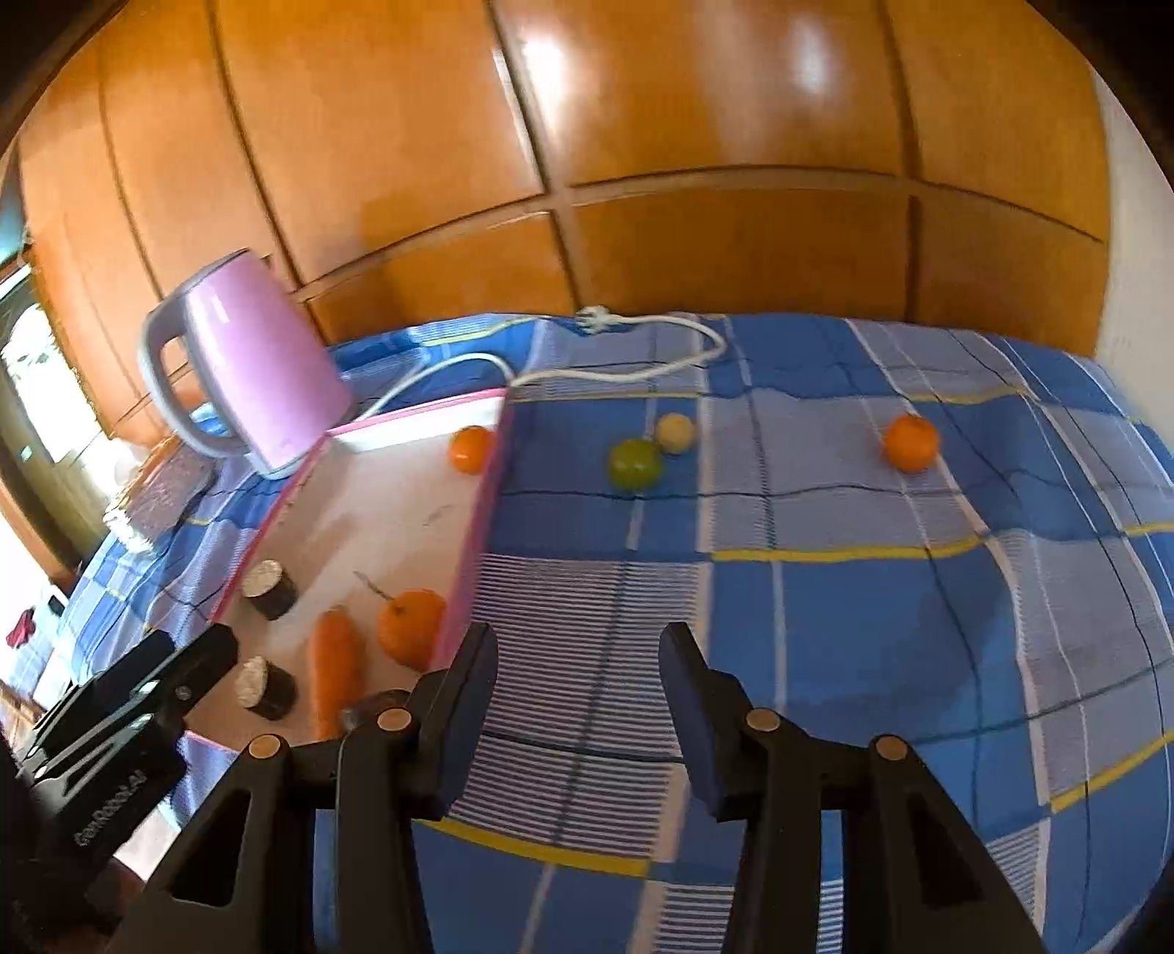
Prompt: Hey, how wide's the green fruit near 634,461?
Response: Probably around 0.03 m.

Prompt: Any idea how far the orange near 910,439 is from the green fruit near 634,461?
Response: They're about 0.18 m apart.

